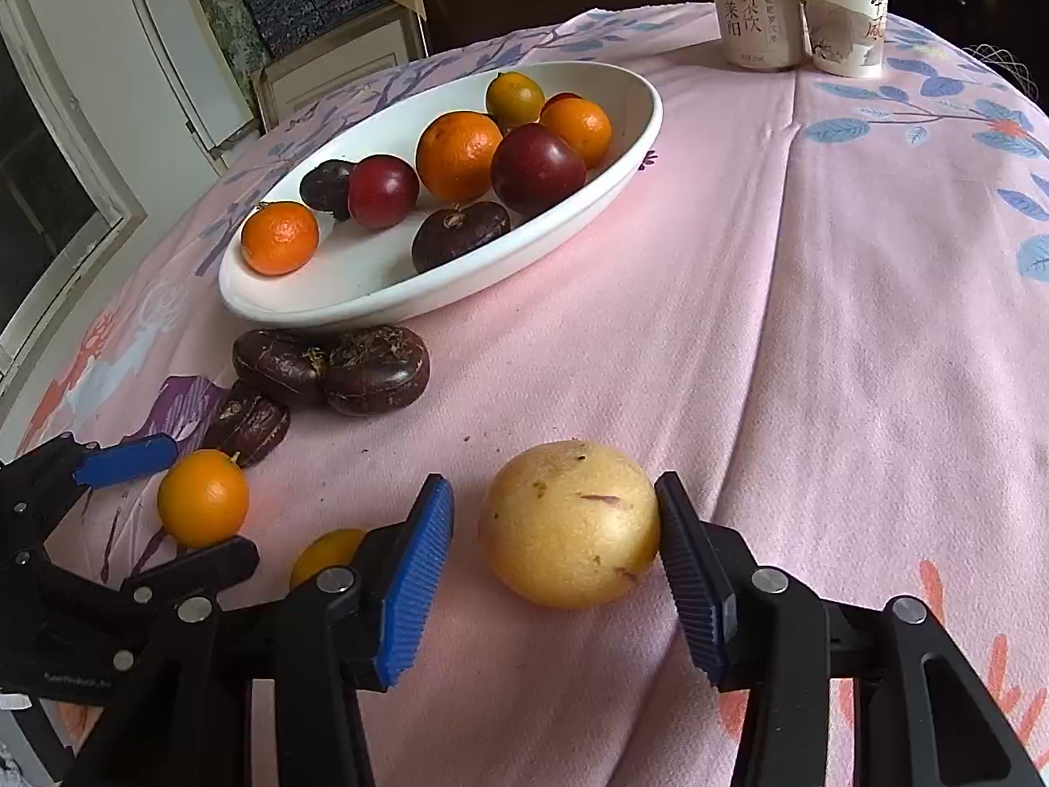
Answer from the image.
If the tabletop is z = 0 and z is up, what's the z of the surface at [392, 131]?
25 mm.
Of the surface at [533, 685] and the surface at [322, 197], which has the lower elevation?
The surface at [533, 685].
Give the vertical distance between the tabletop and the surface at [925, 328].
0 mm.
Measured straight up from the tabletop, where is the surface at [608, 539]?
24 mm.
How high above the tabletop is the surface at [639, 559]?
17 mm.
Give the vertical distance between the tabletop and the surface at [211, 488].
29 mm.
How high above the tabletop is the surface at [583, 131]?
28 mm.
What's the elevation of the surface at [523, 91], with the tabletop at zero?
33 mm.
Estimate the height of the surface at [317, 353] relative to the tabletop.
23 mm.
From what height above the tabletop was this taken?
121 mm.
